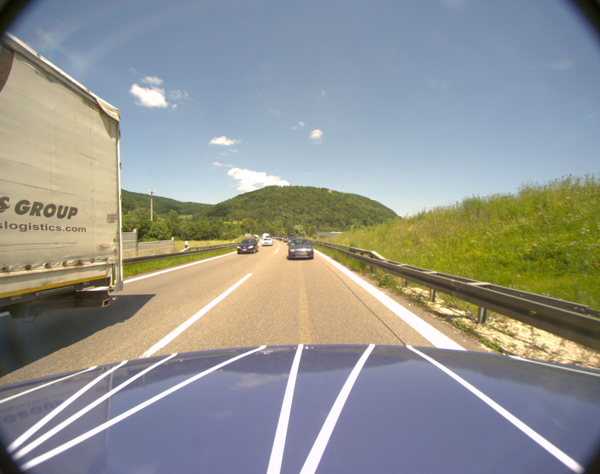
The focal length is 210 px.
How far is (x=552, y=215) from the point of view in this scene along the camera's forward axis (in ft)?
24.4

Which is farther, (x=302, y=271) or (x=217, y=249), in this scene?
(x=217, y=249)

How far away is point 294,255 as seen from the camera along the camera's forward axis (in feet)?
43.7

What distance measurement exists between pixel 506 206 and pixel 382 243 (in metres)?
6.89

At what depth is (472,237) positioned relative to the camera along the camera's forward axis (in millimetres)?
9901

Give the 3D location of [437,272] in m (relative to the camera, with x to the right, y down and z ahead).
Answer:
(5.24, 1.26, 8.13)

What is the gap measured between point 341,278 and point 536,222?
7.45 m

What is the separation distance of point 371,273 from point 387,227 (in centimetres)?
1327

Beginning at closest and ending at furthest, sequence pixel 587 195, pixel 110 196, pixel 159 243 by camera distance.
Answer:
pixel 110 196 → pixel 587 195 → pixel 159 243

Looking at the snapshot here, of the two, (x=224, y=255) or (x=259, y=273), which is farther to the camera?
(x=224, y=255)

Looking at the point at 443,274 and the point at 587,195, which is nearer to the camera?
the point at 443,274

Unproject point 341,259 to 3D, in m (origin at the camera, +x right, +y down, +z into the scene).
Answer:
(2.17, 1.10, 11.42)

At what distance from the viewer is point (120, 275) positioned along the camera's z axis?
388cm

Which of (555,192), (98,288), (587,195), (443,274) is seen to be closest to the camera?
(98,288)

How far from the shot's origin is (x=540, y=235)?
23.9ft

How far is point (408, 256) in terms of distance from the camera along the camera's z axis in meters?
10.1

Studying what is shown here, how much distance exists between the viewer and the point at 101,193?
3.53 metres

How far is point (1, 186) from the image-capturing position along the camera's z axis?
7.71ft

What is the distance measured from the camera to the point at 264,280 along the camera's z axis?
27.1 ft

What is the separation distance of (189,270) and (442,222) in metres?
15.2

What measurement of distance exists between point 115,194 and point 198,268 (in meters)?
8.90

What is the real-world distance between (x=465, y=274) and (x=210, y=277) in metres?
9.71

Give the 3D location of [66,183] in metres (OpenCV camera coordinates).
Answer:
(-3.36, -0.80, 3.01)
